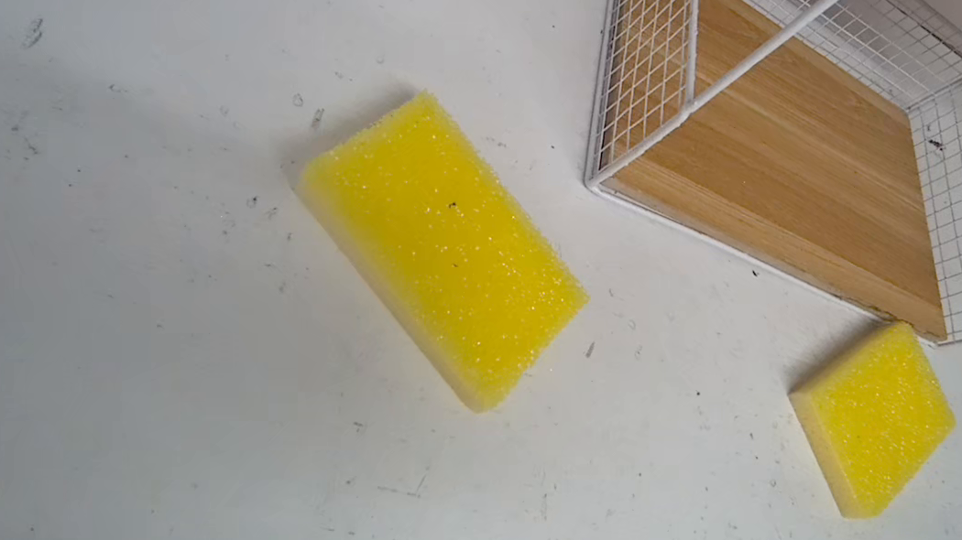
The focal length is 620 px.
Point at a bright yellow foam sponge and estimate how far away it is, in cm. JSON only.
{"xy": [406, 198], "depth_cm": 25.4}
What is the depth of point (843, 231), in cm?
41.6
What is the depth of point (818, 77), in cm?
46.7
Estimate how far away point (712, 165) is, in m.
0.370
